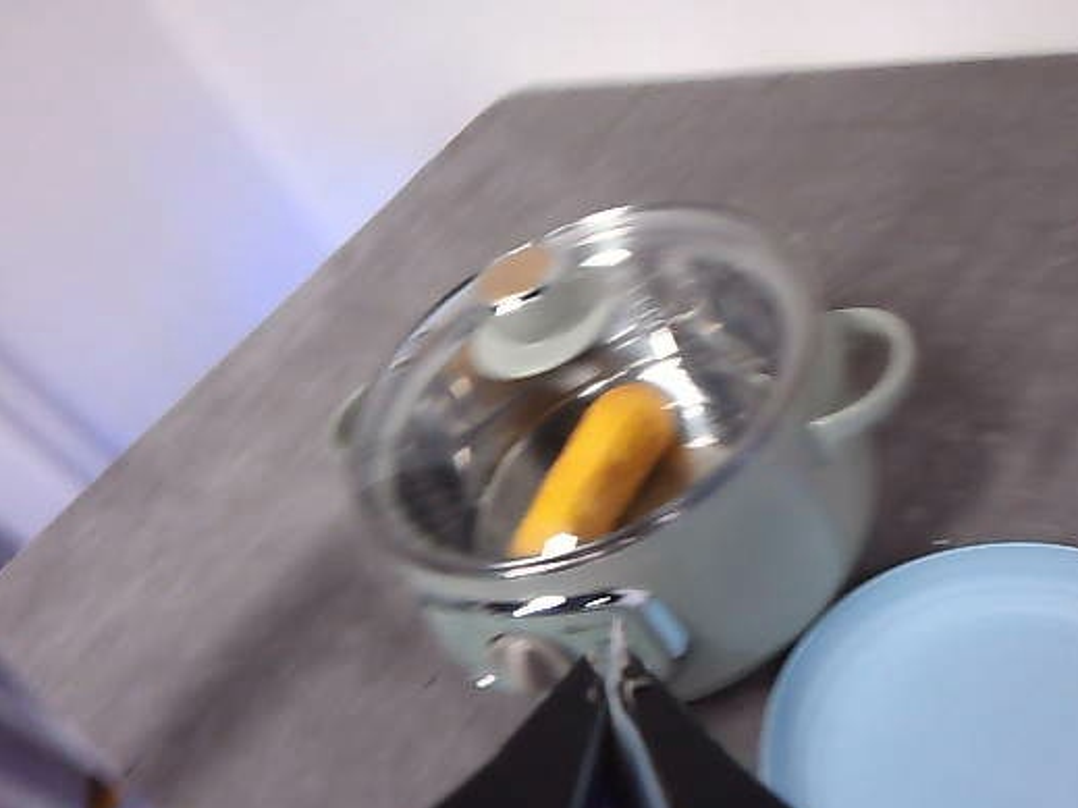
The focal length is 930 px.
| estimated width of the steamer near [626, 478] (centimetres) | 22.5 |
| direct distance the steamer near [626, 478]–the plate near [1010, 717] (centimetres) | 20.7 |
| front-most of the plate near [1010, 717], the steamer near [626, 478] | plate |
